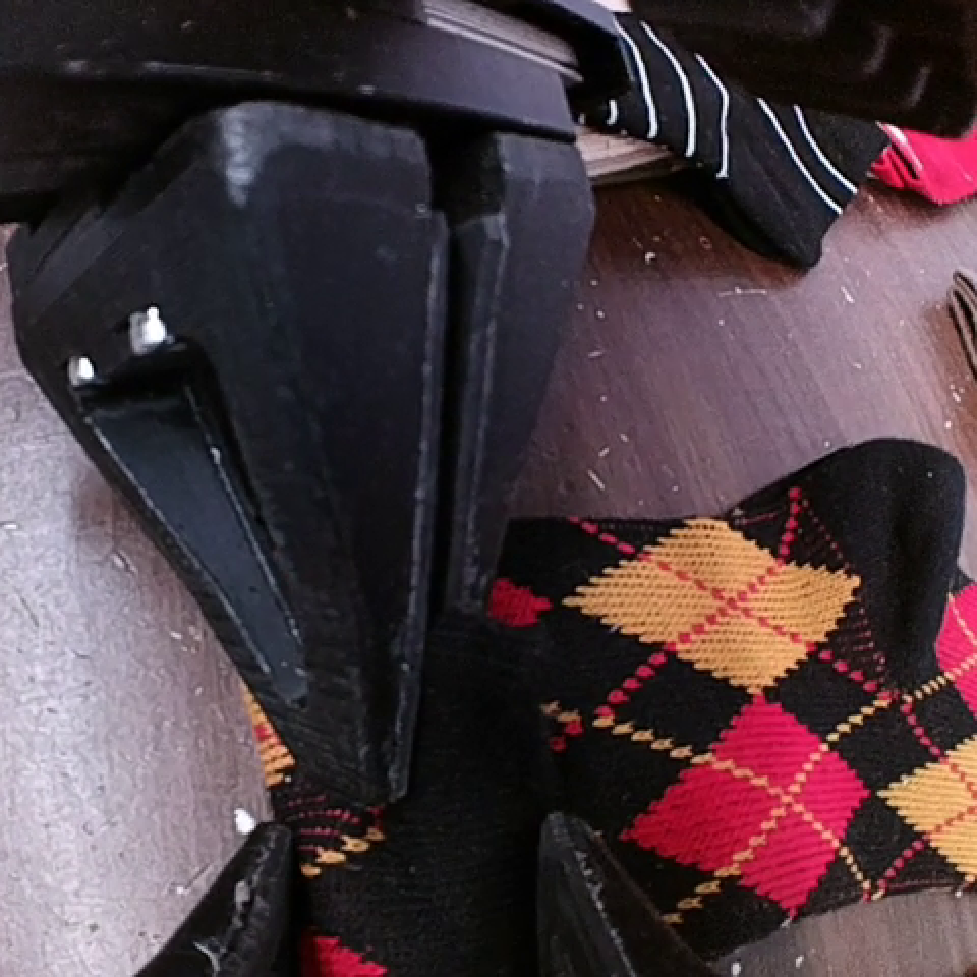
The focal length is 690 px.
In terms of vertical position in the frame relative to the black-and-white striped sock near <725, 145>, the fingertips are further down.
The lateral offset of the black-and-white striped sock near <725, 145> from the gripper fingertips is 8.1 cm to the right.
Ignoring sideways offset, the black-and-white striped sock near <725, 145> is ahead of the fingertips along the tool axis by 11.2 cm.
